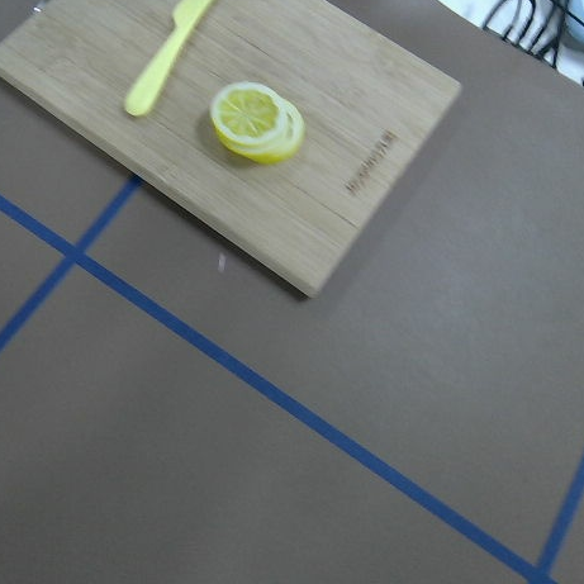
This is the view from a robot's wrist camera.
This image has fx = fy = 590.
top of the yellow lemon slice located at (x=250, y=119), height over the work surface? 1.4 in
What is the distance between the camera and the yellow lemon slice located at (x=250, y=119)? 18.0 in
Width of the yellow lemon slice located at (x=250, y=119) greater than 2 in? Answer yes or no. yes
